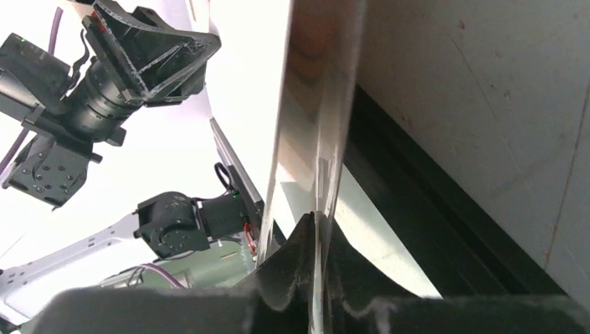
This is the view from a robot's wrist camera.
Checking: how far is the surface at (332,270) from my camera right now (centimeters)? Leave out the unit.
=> 8.7
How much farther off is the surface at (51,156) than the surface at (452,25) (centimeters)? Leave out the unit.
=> 30.9
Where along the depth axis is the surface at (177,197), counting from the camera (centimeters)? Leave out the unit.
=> 53.6
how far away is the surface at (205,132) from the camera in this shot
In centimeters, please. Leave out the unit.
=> 82.8
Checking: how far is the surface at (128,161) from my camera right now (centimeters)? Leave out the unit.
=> 79.1
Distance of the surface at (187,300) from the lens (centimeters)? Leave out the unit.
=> 3.3
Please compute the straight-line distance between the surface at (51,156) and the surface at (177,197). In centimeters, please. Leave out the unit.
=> 17.3
